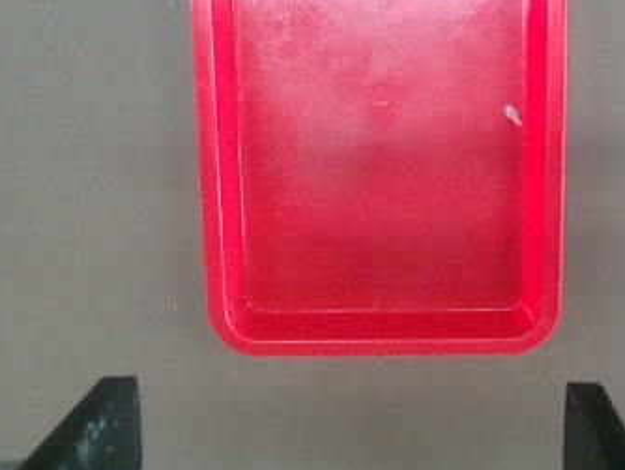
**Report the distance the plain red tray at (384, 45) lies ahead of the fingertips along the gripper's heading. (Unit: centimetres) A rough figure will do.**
39 centimeters

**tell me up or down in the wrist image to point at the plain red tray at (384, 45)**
Up

